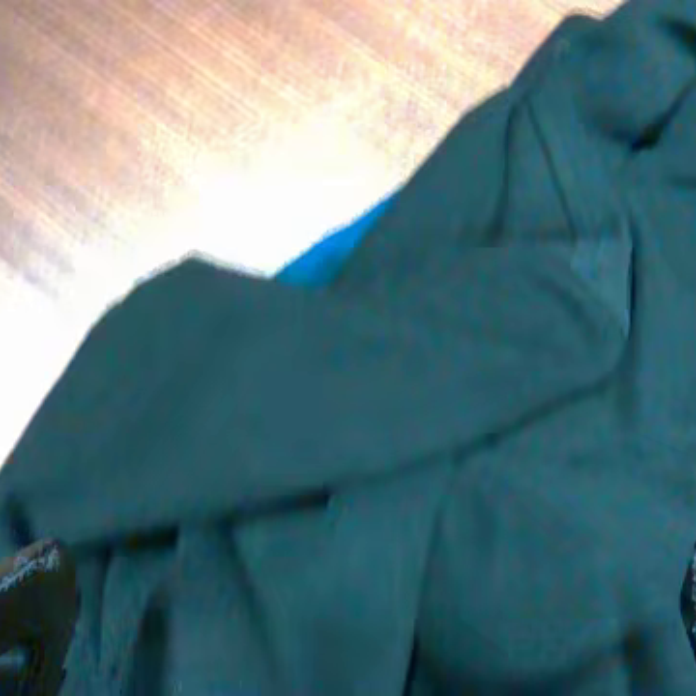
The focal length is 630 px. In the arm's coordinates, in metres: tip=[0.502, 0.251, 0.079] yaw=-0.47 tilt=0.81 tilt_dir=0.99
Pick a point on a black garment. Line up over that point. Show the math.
Black garment: at (381, 476)
Spot straight below the gripper: (351, 572)
Offset right in the picture ≈ 0.006 m
Offset up in the picture ≈ 0.023 m
Picture right, in the arm's axes = (cos(yaw), sin(yaw)) = (cos(-0.47), sin(-0.47)) = (0.892, -0.453)
Picture up, in the arm's axes = (-sin(yaw), cos(yaw)) = (0.453, 0.892)
Move = offset right · picture right + offset up · picture up = 0.006 · (0.892, -0.453) + 0.023 · (0.453, 0.892) = (0.016, 0.018) m
Target = tip + move = (0.502, 0.251) + (0.016, 0.018) = (0.518, 0.269) m
Distance to move = √(0.016² + 0.018²) = 0.024 m
Lined up already (within 0.02 m)? 0.024 ≥ 0.02, so no
